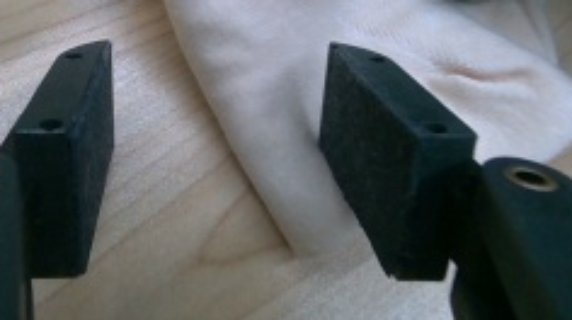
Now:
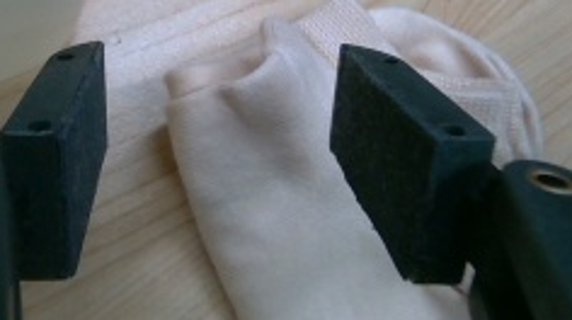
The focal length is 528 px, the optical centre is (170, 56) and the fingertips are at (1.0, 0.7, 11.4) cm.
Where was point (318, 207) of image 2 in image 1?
[304, 10]
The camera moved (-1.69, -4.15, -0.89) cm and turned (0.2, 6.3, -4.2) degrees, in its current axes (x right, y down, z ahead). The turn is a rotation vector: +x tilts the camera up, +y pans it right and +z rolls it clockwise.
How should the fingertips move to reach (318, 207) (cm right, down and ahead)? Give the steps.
In image 1: (304, 10)
Lens distortion: small
Without the rotation = (304, 10) rotated by (-0.2, -6.3, 4.2) degrees = (247, 20)
Disparity in y = 20 - 207 = -187 px
Pixels from centre = 20 - 56 = -36 px
Depth = (focal length * move down - pixels from centre * move ahead) / disparity = (528 * (-4.15) - (-36) * (-0.89)) / (-187) = (-2191.2 - 32.04) / (-187) = -2223.24 / (-187) = 11.9 cm
Right of the camera = (x - centre x) * depth / focal length = (318 - 170) * 11.9 / 528 = 3.3 cm
Down from the camera = (y - centre y) * depth / focal length = (207 - 56) * 11.9 / 528 = 3.4 cm
Offset = (right, down, depth) - fingertips = (3.3, 3.4, 11.9) - (1.0, 0.7, 11.4) = (2.3, 2.7, 0.5) cm
If I closed now, would that point be between the fingertips? no
